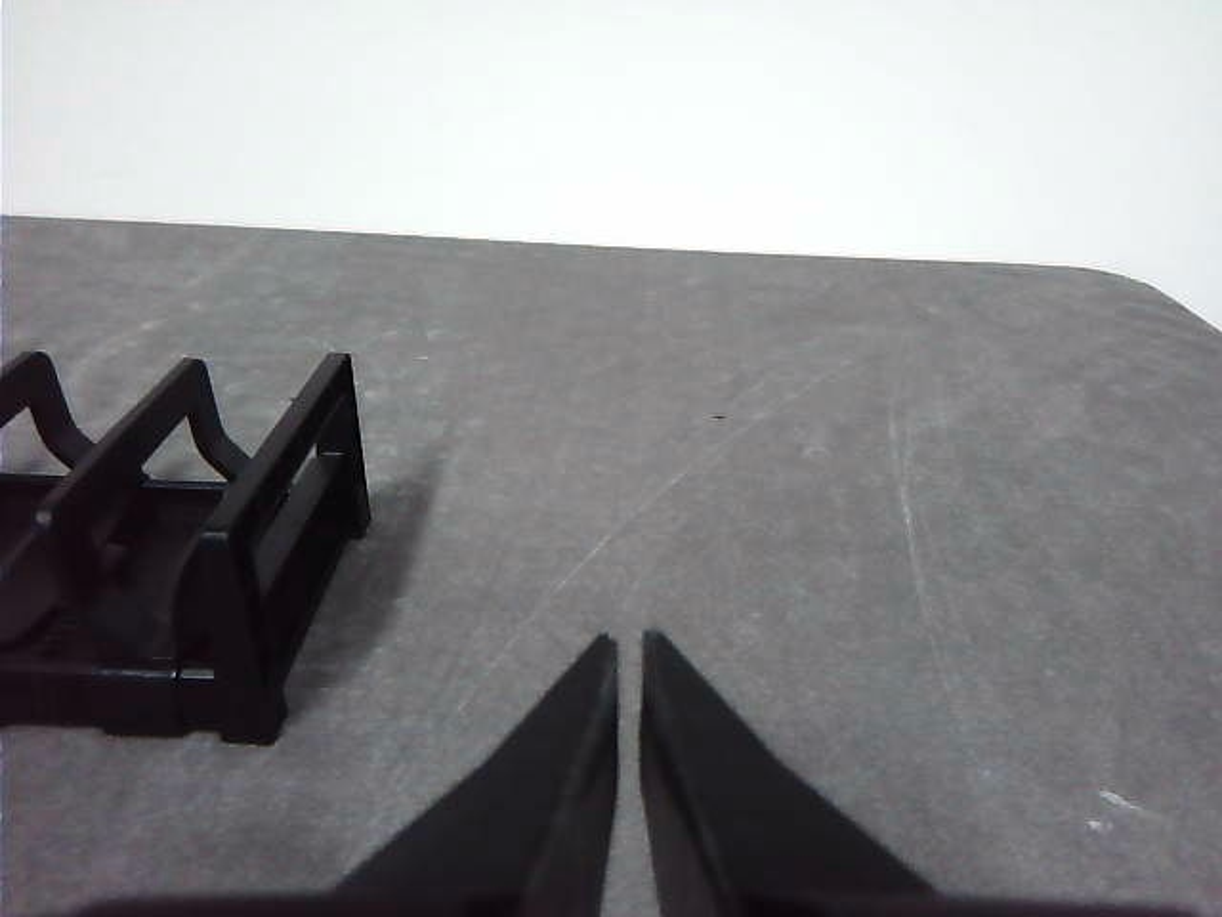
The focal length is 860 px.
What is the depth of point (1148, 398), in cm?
51.2
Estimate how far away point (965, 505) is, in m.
0.400
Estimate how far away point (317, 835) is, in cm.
23.9
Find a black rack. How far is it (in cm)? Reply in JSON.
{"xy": [134, 610], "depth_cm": 26.2}
